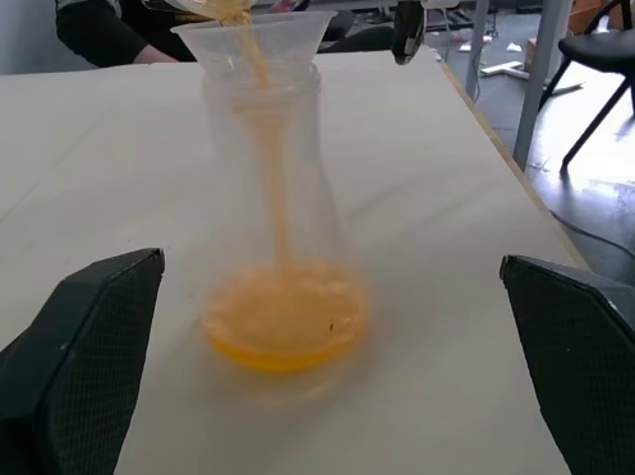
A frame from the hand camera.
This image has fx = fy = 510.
From where the picture was taken, the spot at pixel column 606, row 301 is about 7.3 centimeters away.
The spot at pixel column 409, row 212 lies at roughly 36.7 centimeters from the camera.
A string stretched from the spot at pixel column 556, row 270 to the spot at pixel column 606, row 301 would measure 1.6 centimeters.
The camera sees the spot at pixel column 556, row 270 at a depth of 8.9 centimeters.
The spot at pixel column 76, row 277 lies at roughly 7.7 centimeters from the camera.
